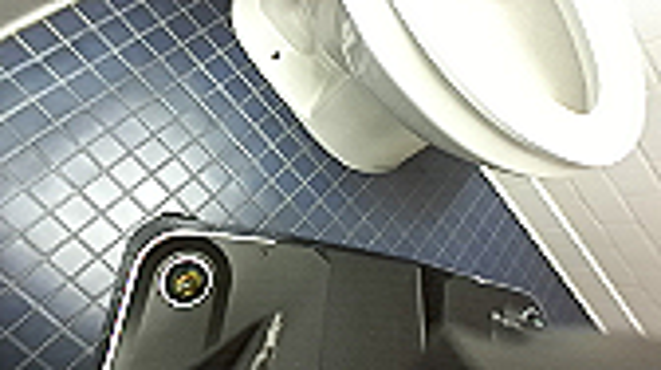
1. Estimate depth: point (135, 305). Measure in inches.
14.1 inches
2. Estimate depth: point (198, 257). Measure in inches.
15.1 inches
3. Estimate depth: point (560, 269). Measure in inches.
41.9 inches
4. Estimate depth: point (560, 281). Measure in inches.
42.3 inches
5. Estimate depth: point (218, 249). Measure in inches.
16.1 inches
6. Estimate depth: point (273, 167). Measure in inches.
29.0 inches
